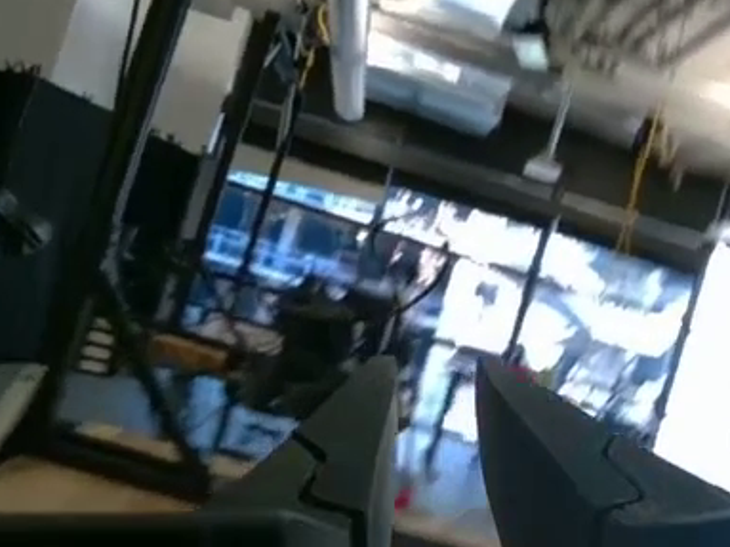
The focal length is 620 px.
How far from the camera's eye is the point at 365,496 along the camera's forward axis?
6.7 cm

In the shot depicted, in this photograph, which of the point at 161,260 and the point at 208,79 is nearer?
the point at 161,260

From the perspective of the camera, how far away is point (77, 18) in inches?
157.48

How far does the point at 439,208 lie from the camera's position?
184.95 inches

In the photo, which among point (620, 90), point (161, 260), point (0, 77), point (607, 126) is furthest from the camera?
point (607, 126)

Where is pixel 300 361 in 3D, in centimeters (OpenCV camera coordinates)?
(-6.2, 8.5, 60.8)

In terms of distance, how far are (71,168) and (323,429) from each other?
422.6 centimetres

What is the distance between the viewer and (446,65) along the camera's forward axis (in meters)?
4.168

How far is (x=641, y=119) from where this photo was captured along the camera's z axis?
13.974ft

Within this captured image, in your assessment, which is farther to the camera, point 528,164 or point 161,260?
point 528,164

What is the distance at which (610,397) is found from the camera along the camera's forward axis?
4545mm

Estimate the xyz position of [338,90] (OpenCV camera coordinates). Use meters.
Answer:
(-0.182, -1.281, 4.391)

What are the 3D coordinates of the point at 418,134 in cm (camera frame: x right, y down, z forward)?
(40.3, -103.7, 464.9)

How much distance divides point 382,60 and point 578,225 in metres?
1.884

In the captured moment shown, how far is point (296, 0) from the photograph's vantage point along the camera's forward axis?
157.35 inches

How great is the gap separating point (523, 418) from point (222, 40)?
4.287 metres

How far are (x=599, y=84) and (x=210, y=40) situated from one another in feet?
8.306

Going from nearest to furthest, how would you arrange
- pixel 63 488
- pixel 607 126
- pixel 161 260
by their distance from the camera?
pixel 63 488, pixel 161 260, pixel 607 126

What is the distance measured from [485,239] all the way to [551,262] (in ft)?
1.752

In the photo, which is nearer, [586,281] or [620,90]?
[620,90]

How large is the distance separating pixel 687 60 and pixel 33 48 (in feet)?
13.098

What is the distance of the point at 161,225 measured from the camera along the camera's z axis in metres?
2.965

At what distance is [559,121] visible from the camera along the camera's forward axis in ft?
14.666
